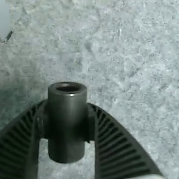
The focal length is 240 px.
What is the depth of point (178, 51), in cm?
23.2
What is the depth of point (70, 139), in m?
0.110
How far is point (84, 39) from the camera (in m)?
0.215
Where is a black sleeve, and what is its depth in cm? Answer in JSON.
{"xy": [66, 124], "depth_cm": 10.8}
